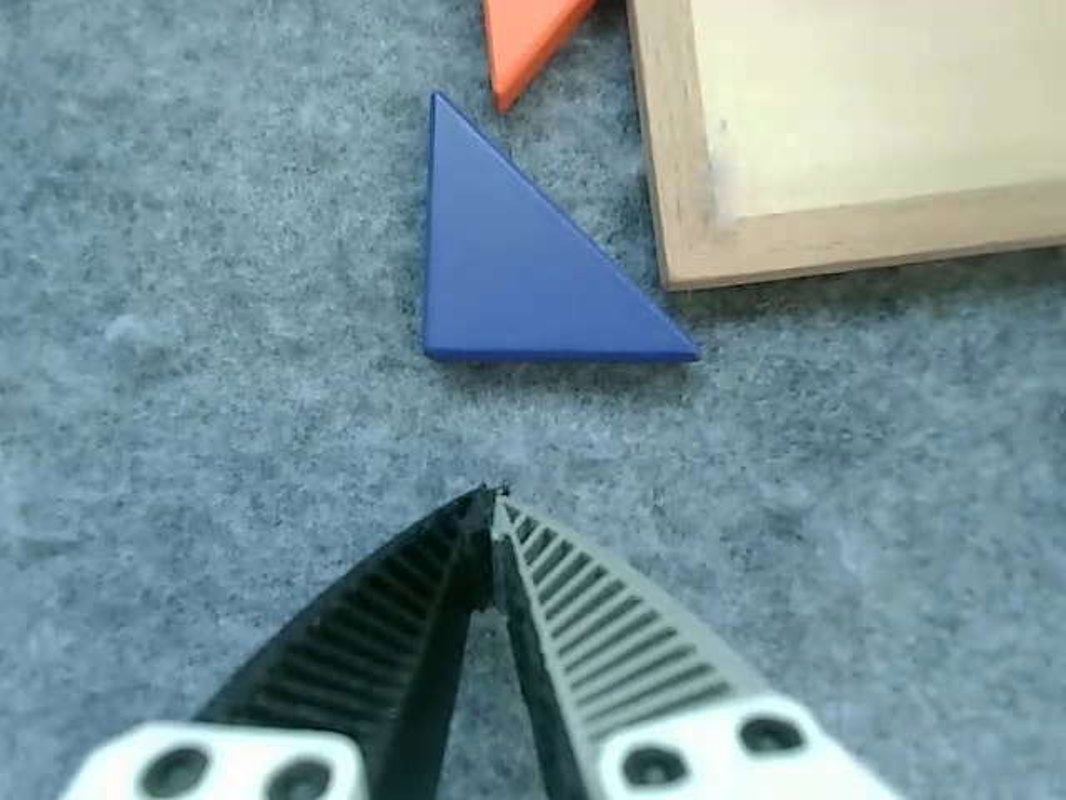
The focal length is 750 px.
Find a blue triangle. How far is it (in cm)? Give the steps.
Location: (520, 287)
Opposite edges: (433, 357), (571, 220)
Size in the image = √((571 − 433)² + (357 − 220)²) = 194 px
Physical size ≈ 3.3 cm
Depth = focal length × physical size ÷ size in the image = 750 × 3.3 ÷ 194 = 12.8 cm
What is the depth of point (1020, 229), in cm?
12.5
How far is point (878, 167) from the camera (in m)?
0.133
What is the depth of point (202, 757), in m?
0.073
